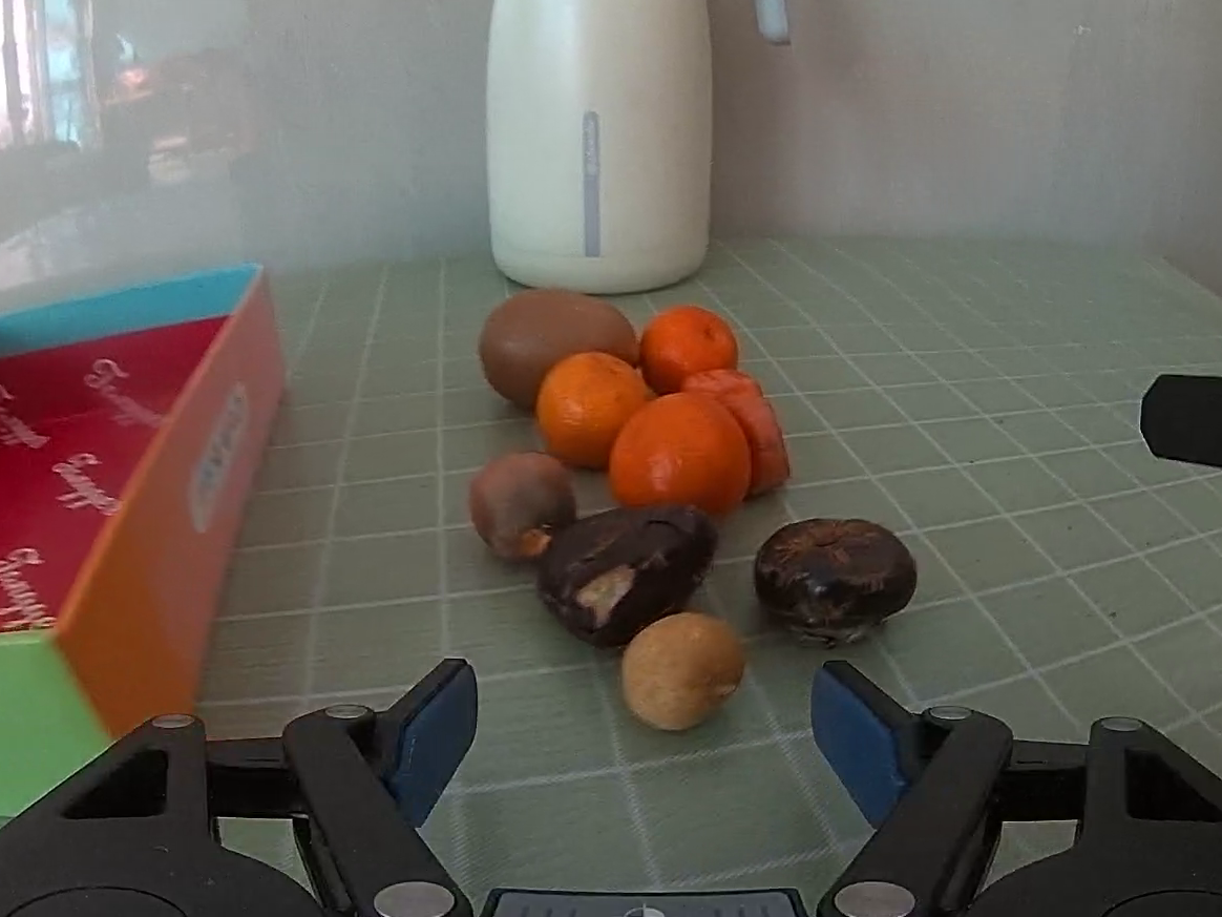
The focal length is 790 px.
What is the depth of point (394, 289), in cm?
43.5
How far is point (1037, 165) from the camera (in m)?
0.560
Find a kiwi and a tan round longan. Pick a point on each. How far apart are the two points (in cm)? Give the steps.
Kiwi: pixel (554, 341), depth ≈ 27.6 cm
Tan round longan: pixel (683, 670), depth ≈ 16.0 cm
Gap across the image ≈ 9.8 cm
Depth gap = 27.6 − 16.0 = 11.6 cm
Distance = √(gap across the image² + depth gap²) = √(9.8² + 11.6²) = 15.2 cm
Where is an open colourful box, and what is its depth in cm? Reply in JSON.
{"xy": [48, 497], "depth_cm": 24.1}
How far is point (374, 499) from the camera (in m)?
0.250
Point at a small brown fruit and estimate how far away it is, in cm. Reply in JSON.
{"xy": [521, 502], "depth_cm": 21.0}
